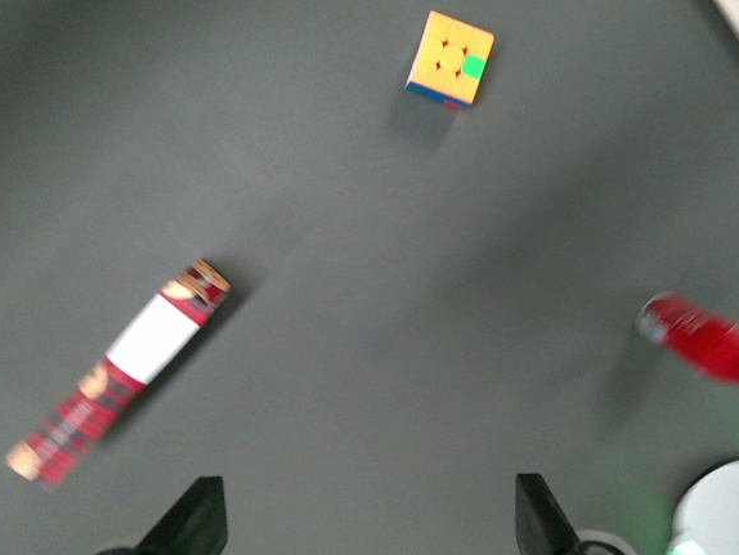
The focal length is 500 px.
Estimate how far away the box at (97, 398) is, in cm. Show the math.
Physical size ≈ 24.4 cm
Edges: (24, 478), (215, 271)
Size in the image = sqrt((215 - 24)^2 + (478 - 271)^2) = 282 px
Depth = focal length * physical size / size in the image = 500 * 24.4 / 282 = 43.3 cm
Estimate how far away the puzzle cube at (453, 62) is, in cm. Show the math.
Physical size ≈ 5.8 cm
Edges: (418, 50), (482, 73)
Size in the image = sqrt((482 - 418)^2 + (73 - 50)^2) = 68 px
Depth = focal length * physical size / size in the image = 500 * 5.8 / 68 = 42.6 cm
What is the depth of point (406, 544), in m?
0.620
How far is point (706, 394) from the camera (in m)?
0.597
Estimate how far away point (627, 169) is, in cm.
50.9
